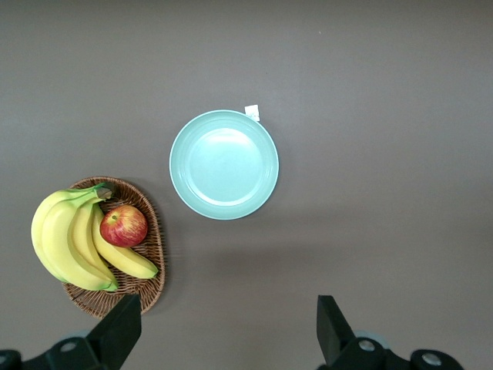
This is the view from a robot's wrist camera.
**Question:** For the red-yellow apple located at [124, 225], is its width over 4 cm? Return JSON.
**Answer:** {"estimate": true}

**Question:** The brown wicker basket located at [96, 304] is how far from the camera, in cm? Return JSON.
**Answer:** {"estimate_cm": 57.8}

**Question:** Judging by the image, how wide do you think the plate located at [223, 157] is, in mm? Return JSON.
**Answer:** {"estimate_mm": 198}

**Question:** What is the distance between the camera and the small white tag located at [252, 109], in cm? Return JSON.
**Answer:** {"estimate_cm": 55.0}

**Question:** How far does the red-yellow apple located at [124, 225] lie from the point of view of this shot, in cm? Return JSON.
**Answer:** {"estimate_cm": 51.2}

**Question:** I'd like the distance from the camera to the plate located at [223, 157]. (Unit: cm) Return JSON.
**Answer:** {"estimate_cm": 55.5}

